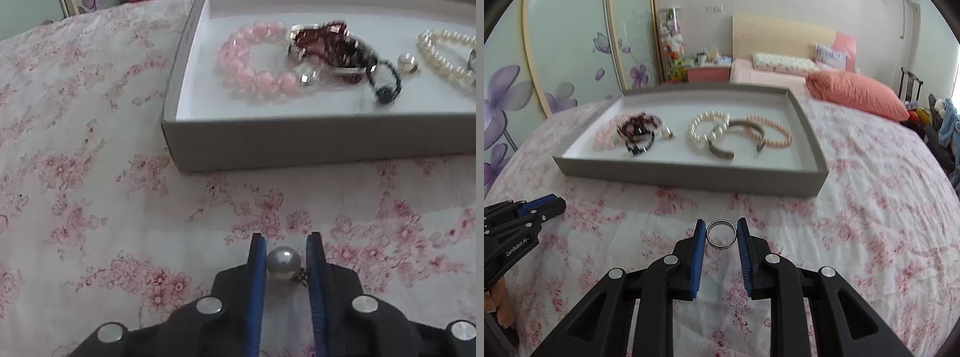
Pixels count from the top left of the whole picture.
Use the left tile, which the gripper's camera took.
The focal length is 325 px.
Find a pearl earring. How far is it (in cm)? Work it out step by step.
Position in the image: (283, 259)
Opposite edges: (285, 246), (285, 280)
Apparent size = 280 − 246 = 34 px
Real size ≈ 1.3 cm
Depth = focal length × real size ÷ apparent size = 325 × 1.3 ÷ 34 = 12.4 cm
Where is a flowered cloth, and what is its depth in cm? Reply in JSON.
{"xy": [24, 190], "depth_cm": 14.6}
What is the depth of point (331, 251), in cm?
13.3
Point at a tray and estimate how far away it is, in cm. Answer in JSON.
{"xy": [388, 148], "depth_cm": 15.6}
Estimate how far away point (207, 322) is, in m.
0.07
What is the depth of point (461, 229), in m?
0.14
